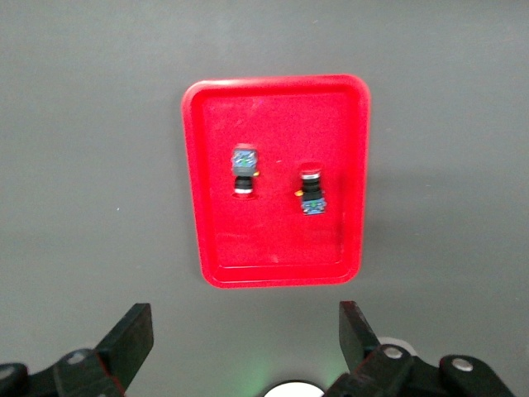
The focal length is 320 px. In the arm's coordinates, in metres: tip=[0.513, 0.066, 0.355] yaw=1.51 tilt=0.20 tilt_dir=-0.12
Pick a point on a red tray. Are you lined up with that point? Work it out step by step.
Red tray: pixel (258, 241)
Spot straight below the gripper: (262, 175)
Gap right in the image ≈ -0.010 m
Gap up in the image ≈ -0.116 m
Image right, in the arm's axes = (cos(yaw), sin(yaw)) = (cos(1.51), sin(1.51)) = (0.061, 0.998)
Image up, in the arm's axes = (-sin(yaw), cos(yaw)) = (-0.998, 0.061)
Move = gap right × image right + gap up × image up = -0.010 × (0.061, 0.998) + (-0.116) × (-0.998, 0.061) = (0.115, -0.017) m
New position = tip + move = (0.513, 0.066) + (0.115, -0.017) = (0.628, 0.049) m
Length of the move = √(0.115² + (-0.017)²) = 0.116 m
Lined up (within 0.02 m)? 0.116 ≥ 0.02, so no
